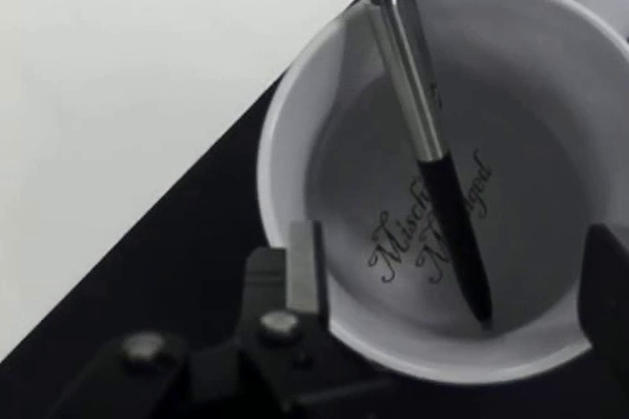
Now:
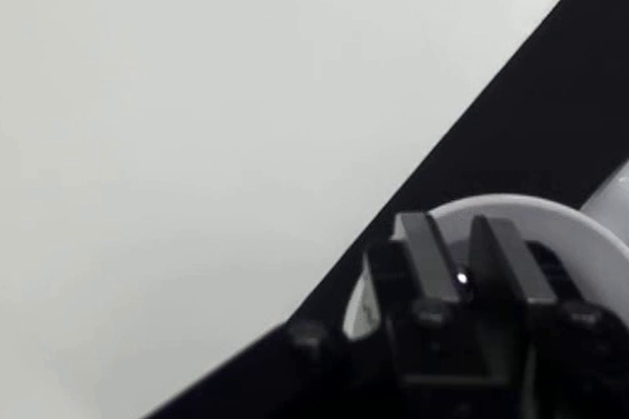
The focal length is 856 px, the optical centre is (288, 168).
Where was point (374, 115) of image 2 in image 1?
out of view
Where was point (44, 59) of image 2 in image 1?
out of view
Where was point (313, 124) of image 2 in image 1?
out of view
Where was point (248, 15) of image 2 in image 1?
out of view
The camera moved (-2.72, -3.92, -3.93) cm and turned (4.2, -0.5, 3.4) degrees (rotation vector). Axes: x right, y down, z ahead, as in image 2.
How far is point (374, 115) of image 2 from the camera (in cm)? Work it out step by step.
Match in image 1: out of view, so can't triangulate
Depth by eye ≈ 35.2 cm
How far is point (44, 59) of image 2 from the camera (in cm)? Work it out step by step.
Match in image 1: out of view, so can't triangulate
Depth by eye ≈ 37.9 cm
